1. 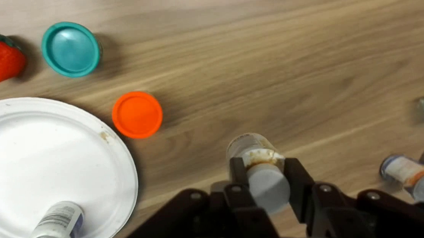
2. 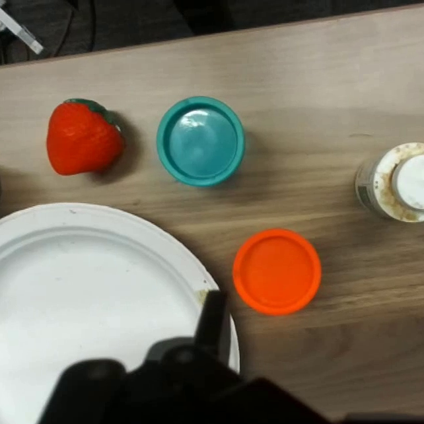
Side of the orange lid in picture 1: left.
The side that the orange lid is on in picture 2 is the right.
